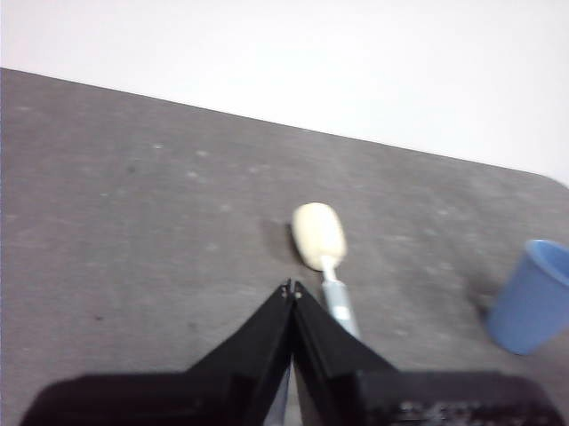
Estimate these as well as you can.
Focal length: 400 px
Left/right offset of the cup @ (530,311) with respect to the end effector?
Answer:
right by 24.4cm
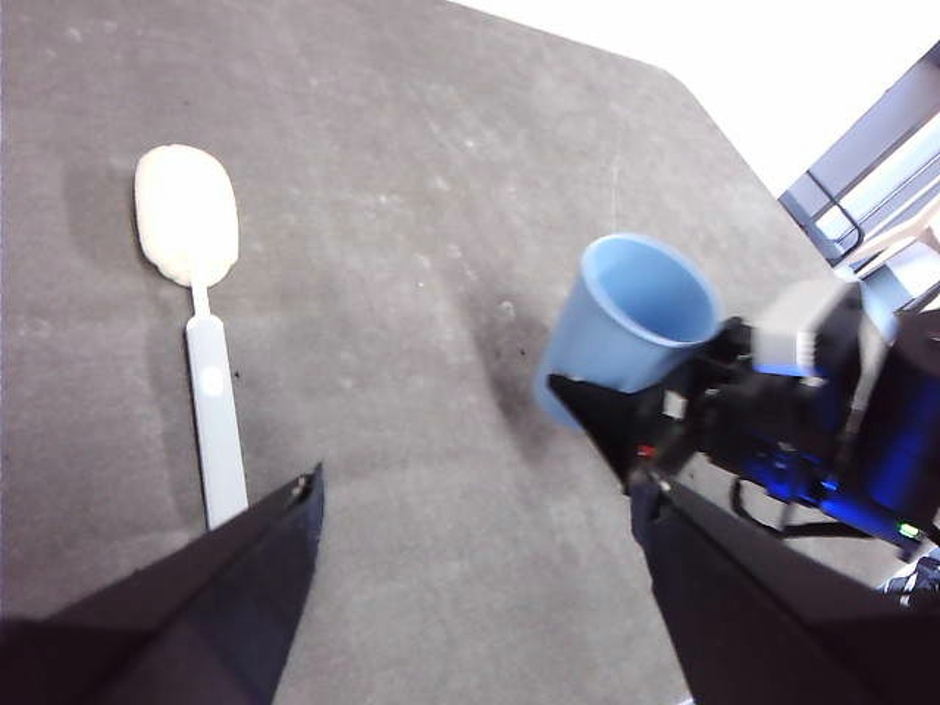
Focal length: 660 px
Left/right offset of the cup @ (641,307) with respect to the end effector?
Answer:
right by 10.5cm
